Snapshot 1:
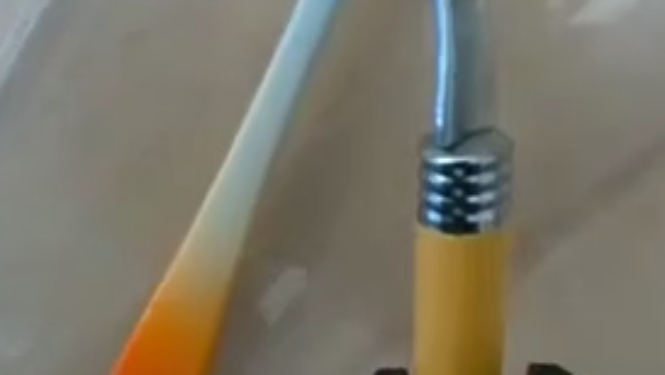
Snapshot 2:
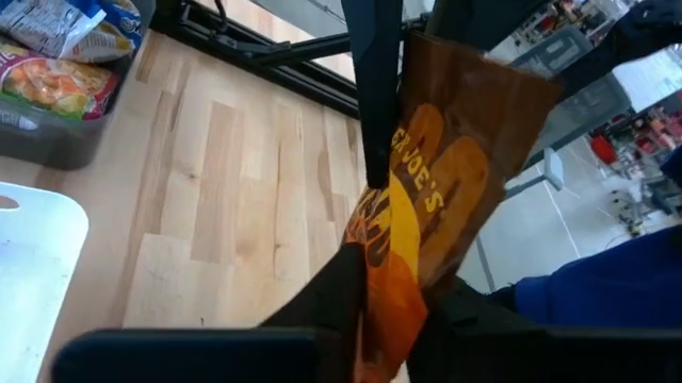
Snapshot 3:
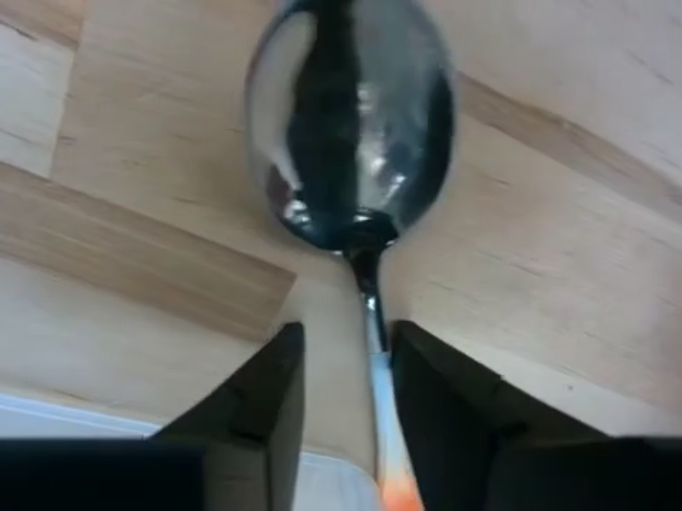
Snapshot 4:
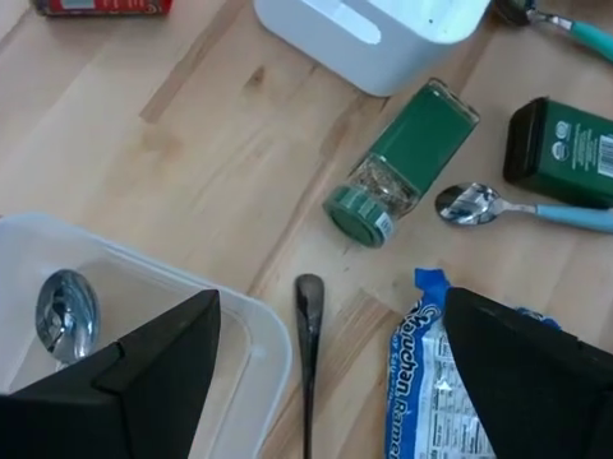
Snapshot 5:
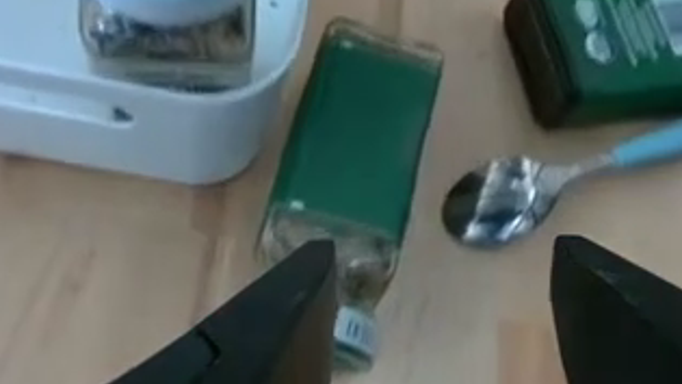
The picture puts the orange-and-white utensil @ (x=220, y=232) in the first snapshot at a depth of 0.114 m.
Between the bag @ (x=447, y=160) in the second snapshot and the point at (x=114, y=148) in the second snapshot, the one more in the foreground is the bag @ (x=447, y=160) in the second snapshot.
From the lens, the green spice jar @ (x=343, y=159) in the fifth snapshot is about 0.212 m away.
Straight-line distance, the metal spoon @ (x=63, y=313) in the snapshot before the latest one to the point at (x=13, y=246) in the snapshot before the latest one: 0.062 m.
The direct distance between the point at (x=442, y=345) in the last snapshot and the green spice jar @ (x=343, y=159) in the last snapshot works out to 0.076 m.
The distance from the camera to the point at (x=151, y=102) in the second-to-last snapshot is 0.263 m.
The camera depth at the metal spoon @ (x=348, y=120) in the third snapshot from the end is 0.073 m.
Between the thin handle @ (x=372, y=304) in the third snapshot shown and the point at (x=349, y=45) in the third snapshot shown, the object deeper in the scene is the thin handle @ (x=372, y=304) in the third snapshot shown.
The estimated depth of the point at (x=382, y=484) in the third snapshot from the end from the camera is 0.130 m.
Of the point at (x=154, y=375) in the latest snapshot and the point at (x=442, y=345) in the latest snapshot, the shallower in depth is the point at (x=154, y=375) in the latest snapshot.
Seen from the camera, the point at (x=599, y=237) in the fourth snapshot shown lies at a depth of 0.315 m.
